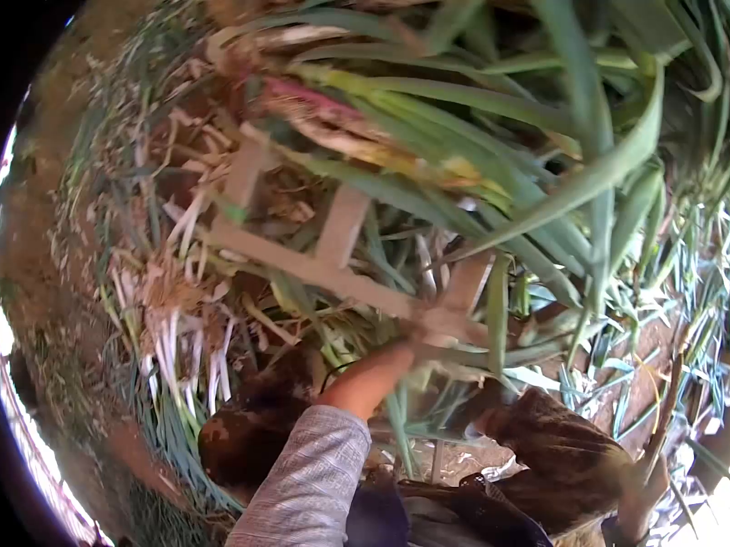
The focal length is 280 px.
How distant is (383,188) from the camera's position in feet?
1.03

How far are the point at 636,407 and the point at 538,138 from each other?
1053 mm

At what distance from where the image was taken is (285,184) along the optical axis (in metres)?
0.64

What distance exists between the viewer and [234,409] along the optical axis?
309 millimetres

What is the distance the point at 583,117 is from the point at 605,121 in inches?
0.86

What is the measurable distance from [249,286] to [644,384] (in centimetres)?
133.9

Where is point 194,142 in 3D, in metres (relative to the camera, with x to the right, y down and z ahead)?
(-0.549, -0.399, 0.684)

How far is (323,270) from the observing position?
34.7cm

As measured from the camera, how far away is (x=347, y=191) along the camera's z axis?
0.33 m

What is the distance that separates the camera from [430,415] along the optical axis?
67.0 cm

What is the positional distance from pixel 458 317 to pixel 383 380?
0.15m

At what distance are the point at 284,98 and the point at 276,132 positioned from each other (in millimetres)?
62

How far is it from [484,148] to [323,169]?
195 mm

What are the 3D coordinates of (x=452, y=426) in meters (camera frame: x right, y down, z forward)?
(0.218, 0.411, 0.641)

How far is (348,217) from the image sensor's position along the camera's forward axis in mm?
334

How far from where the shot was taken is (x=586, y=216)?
0.586 ft

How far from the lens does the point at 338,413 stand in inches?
11.34

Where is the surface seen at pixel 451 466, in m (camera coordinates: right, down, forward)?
(0.243, 0.605, 0.691)
